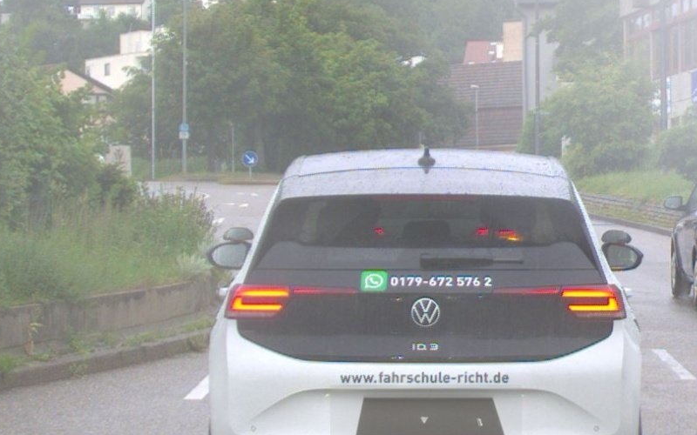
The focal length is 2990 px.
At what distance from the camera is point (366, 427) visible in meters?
11.2

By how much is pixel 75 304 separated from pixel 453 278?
977 centimetres

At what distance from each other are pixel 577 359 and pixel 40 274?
9.98 meters

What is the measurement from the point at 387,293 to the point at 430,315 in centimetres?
19

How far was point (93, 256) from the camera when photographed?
23.4 metres

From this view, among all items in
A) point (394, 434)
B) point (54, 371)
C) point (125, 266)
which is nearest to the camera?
point (394, 434)

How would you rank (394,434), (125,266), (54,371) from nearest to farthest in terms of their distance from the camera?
1. (394,434)
2. (54,371)
3. (125,266)

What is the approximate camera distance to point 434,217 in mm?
11352

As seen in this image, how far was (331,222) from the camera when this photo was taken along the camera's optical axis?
1154 centimetres

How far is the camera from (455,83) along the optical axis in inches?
444

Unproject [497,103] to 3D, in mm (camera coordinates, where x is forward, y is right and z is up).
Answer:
(11283, 562, 429)

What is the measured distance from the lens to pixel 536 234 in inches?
448

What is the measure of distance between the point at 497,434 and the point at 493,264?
2.11 feet

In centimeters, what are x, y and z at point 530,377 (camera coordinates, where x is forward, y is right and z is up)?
(1117, 68, -60)

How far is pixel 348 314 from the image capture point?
444 inches

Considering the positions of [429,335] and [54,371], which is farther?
[54,371]

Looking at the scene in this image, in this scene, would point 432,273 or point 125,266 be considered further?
point 125,266

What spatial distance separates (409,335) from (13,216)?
10856mm

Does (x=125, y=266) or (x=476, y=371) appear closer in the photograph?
(x=476, y=371)

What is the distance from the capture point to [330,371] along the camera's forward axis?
1127 centimetres

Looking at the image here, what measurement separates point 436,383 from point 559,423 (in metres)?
0.49

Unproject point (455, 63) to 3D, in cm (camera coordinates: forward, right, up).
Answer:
(1128, 40, 58)

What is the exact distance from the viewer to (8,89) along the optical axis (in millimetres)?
21747
